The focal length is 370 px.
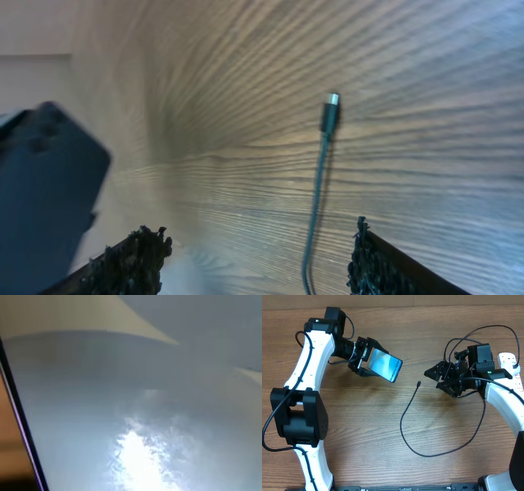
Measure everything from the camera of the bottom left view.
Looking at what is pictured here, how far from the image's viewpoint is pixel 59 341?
0.067 meters

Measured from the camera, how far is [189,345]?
0.062 meters

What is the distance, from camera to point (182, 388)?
66 millimetres

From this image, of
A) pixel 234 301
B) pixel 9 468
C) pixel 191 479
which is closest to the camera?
pixel 234 301

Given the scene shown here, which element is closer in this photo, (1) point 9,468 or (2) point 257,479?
(2) point 257,479

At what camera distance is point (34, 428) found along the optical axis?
8.0 cm

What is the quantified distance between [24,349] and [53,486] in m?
0.032

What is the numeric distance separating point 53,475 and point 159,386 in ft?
0.110

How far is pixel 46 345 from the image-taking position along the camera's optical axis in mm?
68

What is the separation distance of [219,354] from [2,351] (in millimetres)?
38

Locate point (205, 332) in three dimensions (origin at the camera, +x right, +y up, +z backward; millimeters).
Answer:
(12, 10, -60)

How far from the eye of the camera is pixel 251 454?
0.070 m

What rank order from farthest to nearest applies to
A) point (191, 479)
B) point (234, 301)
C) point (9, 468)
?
point (9, 468), point (191, 479), point (234, 301)

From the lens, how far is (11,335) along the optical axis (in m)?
0.069

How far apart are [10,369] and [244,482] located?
5.0 cm

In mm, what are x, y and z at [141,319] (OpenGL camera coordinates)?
(2, 12, -61)

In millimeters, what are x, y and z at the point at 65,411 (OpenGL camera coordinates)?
(-12, -3, -75)

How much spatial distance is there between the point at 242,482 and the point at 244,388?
0.023m

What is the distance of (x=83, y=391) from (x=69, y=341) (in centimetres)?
1.0

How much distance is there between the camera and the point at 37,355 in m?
0.070

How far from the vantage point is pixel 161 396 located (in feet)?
0.225

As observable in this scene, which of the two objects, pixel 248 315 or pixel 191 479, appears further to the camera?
pixel 191 479
